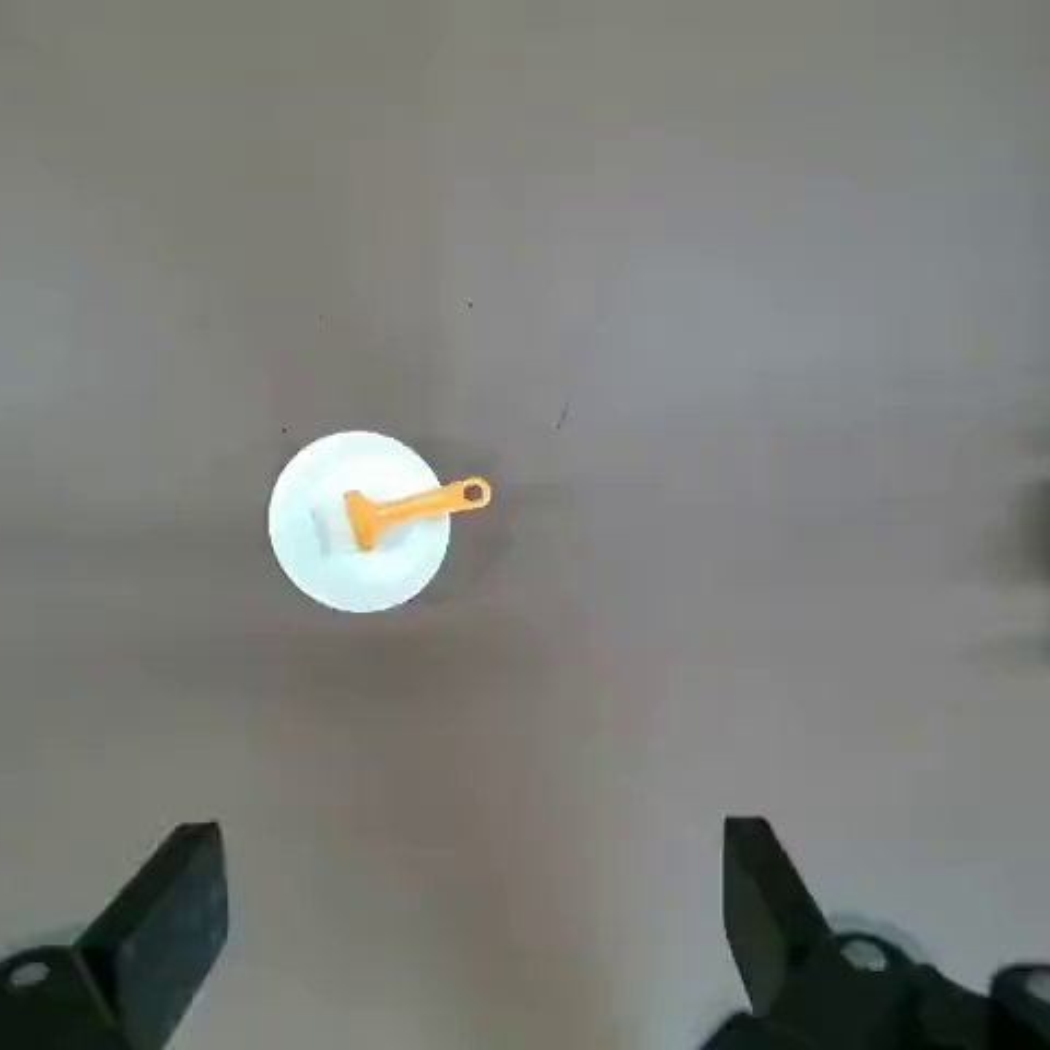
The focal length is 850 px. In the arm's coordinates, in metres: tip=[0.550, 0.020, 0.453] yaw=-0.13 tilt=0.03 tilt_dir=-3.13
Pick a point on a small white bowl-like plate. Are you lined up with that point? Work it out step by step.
Small white bowl-like plate: pixel (353, 580)
Going straight down, the gripper lands at: (537, 529)
Offset right in the picture ≈ -0.126 m
Offset up in the picture ≈ -0.032 m
Picture right, in the arm's axes = (cos(yaw), sin(yaw)) = (cos(-0.13), sin(-0.13)) = (0.992, -0.130)
Picture up, in the arm's axes = (-sin(yaw), cos(yaw)) = (0.130, 0.992)
Move = offset right × picture right + offset up × picture up = -0.126 × (0.992, -0.130) + (-0.032) × (0.130, 0.992) = (-0.129, -0.015) m
Target = tip + move = (0.550, 0.020) + (-0.129, -0.015) = (0.421, 0.005) m
Length of the move = √((-0.129)² + (-0.015)²) = 0.130 m
Lined up (within 0.02 m)? 0.130 ≥ 0.02, so no
